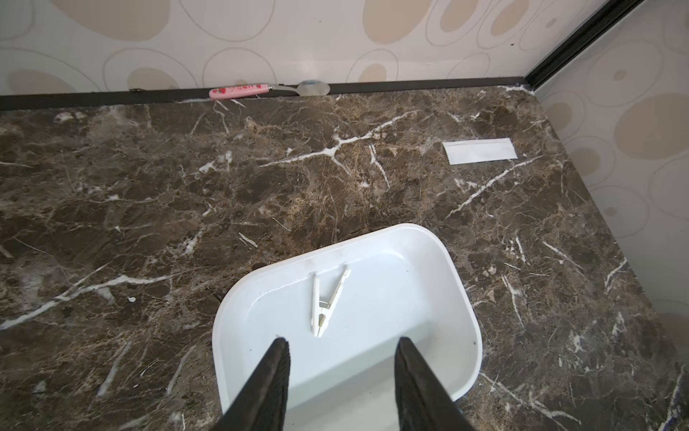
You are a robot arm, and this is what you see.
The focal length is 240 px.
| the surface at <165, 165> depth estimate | 28.3 centimetres |
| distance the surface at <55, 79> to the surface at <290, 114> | 27.1 centimetres |
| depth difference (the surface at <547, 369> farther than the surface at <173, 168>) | 4.8 centimetres |
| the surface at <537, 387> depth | 31.9 centimetres |
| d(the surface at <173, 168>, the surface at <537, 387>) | 53.2 centimetres |
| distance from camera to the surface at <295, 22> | 31.6 centimetres |
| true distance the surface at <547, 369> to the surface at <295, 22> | 55.6 centimetres |
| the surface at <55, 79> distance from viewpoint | 28.2 centimetres |
